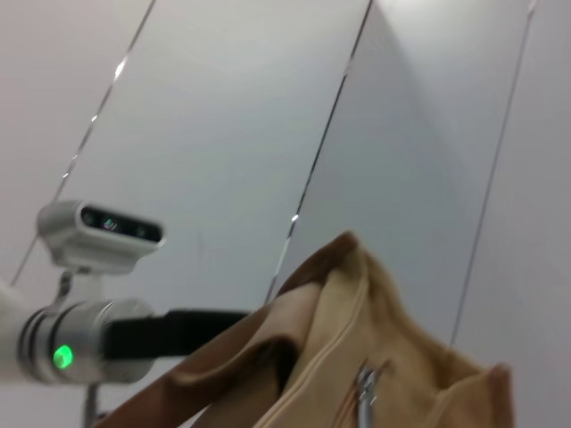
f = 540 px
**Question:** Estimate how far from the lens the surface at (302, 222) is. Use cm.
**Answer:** 103.7 centimetres

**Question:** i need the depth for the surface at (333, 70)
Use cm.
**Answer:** 114.0 centimetres

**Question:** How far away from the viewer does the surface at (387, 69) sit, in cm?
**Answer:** 105.1 centimetres

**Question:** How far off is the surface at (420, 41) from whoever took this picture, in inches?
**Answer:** 39.7 inches

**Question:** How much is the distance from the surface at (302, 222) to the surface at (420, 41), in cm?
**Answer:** 40.2 centimetres

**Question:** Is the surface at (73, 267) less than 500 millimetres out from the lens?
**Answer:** yes

